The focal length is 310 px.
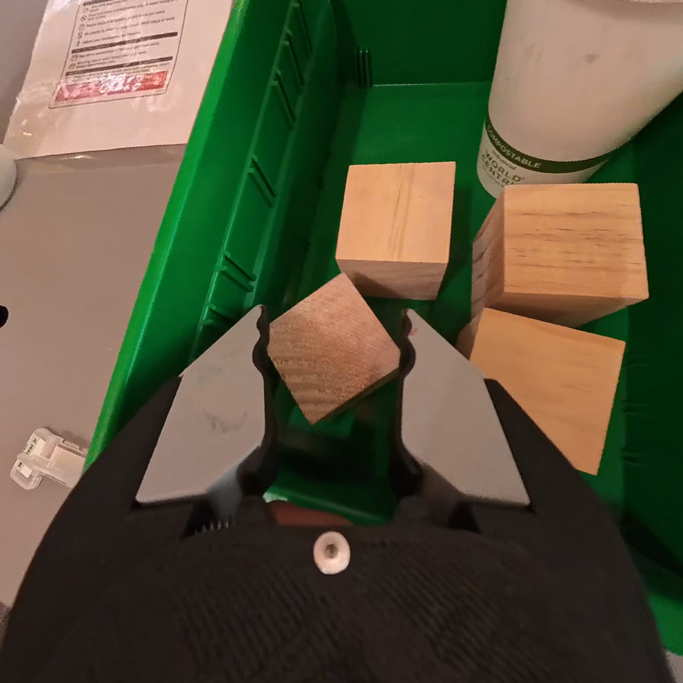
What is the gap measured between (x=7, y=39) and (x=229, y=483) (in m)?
0.543

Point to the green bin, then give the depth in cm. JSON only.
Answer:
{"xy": [270, 137], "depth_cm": 14.6}

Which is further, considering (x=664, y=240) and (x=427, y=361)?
(x=664, y=240)

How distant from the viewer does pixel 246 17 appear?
0.394ft

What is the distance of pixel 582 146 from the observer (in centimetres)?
13.5

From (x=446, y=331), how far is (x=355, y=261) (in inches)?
2.85

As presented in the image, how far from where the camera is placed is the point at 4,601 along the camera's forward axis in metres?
0.195

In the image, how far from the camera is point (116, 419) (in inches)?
3.68

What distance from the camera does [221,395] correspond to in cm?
8.5

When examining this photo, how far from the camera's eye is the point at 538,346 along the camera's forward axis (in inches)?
4.76

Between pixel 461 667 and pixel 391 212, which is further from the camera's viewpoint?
pixel 391 212

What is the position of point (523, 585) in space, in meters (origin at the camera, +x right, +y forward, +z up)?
(0.027, 0.047, -0.036)

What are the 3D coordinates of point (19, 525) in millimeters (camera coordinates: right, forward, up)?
(-216, 204, -122)

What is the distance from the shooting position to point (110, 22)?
0.290m

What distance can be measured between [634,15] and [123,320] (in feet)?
0.942

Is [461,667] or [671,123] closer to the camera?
[461,667]

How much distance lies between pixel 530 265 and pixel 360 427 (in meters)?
0.115

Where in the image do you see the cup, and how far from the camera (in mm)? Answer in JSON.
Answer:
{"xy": [576, 73], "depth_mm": 107}

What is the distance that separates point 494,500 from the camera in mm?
62
